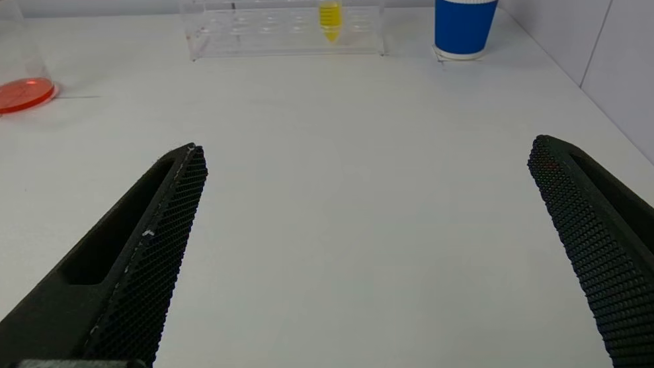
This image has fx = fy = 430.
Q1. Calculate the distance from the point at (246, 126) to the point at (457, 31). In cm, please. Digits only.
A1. 25.8

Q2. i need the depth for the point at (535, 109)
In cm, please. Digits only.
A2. 40.4

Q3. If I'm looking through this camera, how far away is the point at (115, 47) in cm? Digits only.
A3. 56.0

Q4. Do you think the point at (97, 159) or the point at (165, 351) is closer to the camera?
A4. point at (165, 351)

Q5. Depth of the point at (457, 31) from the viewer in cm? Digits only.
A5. 47.0

